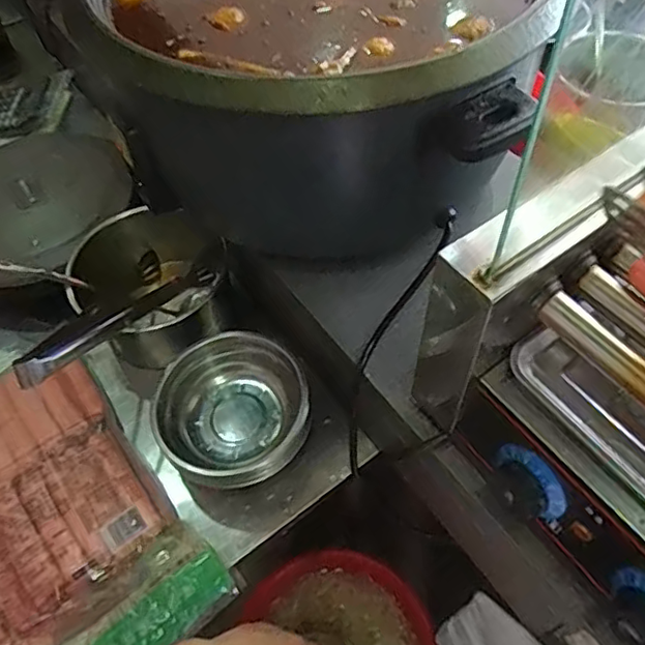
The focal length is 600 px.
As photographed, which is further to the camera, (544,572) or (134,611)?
(134,611)

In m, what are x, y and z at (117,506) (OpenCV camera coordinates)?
(-0.201, 0.178, 0.605)

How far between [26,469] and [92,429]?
7.2 cm

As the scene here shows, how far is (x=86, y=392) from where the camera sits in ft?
2.241

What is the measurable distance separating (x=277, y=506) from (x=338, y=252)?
27.7cm

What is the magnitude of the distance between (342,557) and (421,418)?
1.937 ft

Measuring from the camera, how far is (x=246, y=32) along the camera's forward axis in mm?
538

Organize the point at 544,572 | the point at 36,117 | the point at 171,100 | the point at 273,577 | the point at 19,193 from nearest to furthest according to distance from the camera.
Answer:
the point at 171,100 → the point at 544,572 → the point at 19,193 → the point at 36,117 → the point at 273,577

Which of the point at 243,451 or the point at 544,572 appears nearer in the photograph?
the point at 544,572

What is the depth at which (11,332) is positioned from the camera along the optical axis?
0.773 m

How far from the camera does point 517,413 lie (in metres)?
0.460

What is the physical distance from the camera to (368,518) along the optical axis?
3.413ft

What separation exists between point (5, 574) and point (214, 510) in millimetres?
198

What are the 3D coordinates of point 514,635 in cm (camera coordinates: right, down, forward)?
(17.3, 28.0, 57.8)

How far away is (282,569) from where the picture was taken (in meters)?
1.045

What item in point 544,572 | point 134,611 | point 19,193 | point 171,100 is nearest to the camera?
point 171,100

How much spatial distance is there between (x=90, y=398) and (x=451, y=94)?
1.632 feet

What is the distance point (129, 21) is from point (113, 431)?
1.379 ft

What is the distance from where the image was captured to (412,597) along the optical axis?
3.479 feet

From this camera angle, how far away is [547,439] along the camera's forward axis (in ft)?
1.460

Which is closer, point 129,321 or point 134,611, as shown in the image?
point 134,611

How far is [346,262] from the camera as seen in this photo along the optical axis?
646 millimetres

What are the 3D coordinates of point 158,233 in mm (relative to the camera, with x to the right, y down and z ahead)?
(-221, -122, 803)
